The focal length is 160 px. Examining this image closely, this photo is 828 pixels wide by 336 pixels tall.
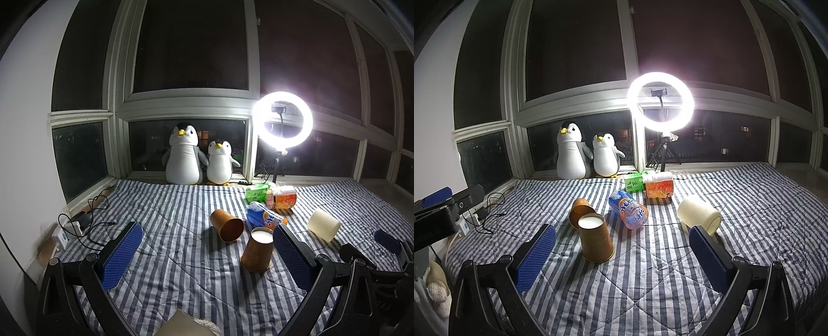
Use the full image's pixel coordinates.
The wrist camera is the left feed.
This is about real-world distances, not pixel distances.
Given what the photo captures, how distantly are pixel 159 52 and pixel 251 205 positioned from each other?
33.63 inches

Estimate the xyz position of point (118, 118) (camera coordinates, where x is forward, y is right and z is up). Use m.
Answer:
(0.727, -0.481, 0.311)

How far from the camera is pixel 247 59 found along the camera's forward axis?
62.5cm

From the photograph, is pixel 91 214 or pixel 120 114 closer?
pixel 91 214

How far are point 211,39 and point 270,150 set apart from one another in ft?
2.207

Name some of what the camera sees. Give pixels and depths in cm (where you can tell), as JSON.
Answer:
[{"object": "power strip", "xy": [69, 227]}, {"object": "brown paper cup", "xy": [256, 250], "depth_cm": 28.7}, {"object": "ring light", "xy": [282, 120]}]

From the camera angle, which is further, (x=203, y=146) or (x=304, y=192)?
(x=203, y=146)

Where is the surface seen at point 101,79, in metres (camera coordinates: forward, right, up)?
(0.582, -0.559, 0.511)

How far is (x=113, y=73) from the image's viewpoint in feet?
2.000

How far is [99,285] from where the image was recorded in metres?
0.046

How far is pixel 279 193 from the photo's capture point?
517 millimetres

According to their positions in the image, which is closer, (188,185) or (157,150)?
(188,185)

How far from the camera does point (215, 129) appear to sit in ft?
2.600

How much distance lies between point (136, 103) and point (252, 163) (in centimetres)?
67.9

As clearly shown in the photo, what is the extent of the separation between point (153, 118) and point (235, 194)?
0.555 m

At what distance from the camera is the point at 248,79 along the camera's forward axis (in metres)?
0.667

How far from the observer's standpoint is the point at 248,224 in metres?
0.475

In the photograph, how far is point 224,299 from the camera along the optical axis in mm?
236
